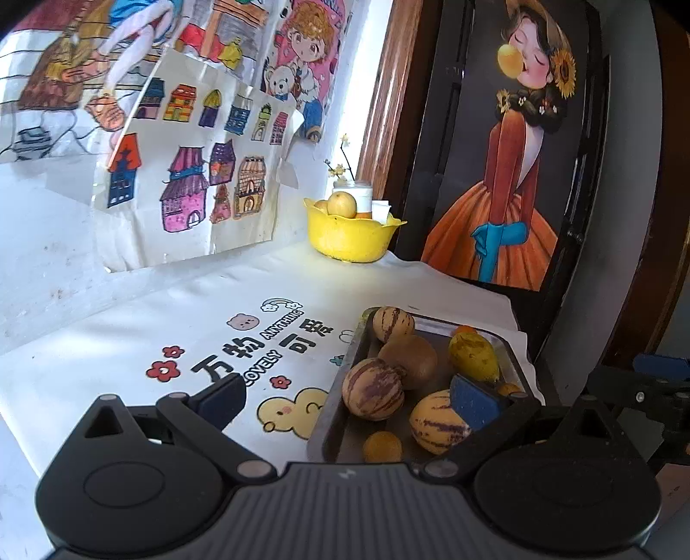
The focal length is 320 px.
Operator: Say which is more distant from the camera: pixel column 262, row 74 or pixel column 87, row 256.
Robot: pixel column 262, row 74
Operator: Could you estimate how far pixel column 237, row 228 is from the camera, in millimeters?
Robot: 474 mm
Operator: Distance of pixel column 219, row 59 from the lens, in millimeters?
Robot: 300 mm
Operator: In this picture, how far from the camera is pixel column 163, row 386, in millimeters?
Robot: 220 mm
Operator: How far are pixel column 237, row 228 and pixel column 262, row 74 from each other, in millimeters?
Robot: 252 mm
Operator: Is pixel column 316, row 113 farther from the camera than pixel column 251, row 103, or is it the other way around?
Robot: pixel column 316, row 113
